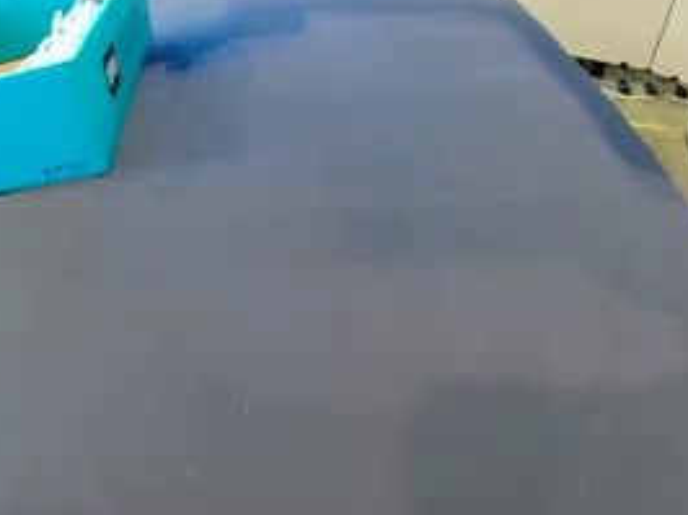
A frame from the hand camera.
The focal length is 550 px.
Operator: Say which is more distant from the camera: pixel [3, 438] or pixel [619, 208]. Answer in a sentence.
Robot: Of pixel [3, 438] and pixel [619, 208], the more distant from the viewpoint is pixel [619, 208].
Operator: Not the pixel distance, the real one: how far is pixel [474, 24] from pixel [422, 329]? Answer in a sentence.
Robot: The estimated distance from pixel [422, 329] to pixel [474, 24] is 25.0 in.
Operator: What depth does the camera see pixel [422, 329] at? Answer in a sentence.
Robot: The depth at pixel [422, 329] is 16.2 in.
